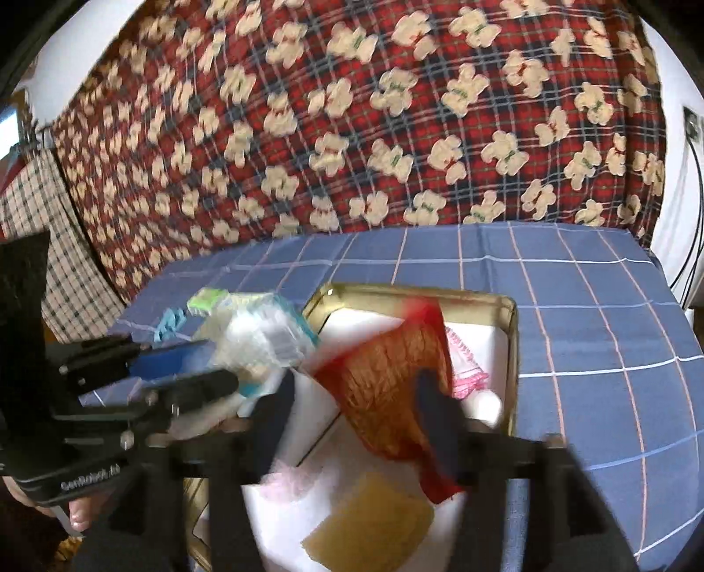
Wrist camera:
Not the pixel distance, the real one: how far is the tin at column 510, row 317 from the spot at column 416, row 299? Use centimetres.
9.1
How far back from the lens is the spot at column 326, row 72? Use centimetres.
28.7
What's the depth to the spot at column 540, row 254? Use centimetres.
31.3
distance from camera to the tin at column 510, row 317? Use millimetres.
207
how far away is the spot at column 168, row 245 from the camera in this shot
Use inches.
26.1
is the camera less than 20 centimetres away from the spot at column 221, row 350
yes
